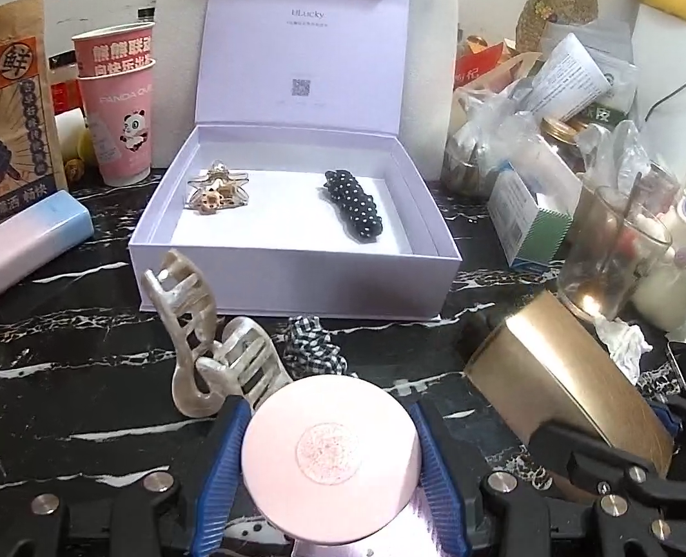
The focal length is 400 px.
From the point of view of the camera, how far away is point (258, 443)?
98mm

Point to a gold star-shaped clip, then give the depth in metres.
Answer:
[218, 190], 0.358 metres

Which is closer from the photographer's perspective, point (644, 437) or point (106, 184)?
point (644, 437)

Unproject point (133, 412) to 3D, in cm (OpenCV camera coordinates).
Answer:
(-12.4, 7.9, 20.2)

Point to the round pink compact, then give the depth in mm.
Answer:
[331, 477], 93 mm

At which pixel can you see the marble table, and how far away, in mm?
(6,416), 173 mm

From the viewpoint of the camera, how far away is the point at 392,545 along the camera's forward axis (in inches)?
6.16

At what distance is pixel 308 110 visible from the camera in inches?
15.82

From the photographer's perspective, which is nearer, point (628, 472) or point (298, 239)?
point (628, 472)

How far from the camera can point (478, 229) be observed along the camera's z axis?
0.417 metres

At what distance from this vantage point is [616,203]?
30.3 cm

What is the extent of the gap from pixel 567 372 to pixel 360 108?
0.361m

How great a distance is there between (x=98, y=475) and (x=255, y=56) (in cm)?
40.8

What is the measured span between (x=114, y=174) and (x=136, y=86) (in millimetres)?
104

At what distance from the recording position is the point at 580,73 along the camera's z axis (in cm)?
42.0

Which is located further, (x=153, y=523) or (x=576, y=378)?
(x=576, y=378)

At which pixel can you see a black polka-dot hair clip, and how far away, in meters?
(354,207), 0.360 meters

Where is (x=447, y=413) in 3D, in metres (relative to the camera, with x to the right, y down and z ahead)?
(0.068, 0.086, 0.238)

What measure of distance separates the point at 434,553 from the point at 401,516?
0.086 feet

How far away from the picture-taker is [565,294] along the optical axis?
33.7 centimetres

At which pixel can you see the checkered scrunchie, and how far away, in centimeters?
(312, 351), 21.9 centimeters

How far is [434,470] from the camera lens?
0.291 feet
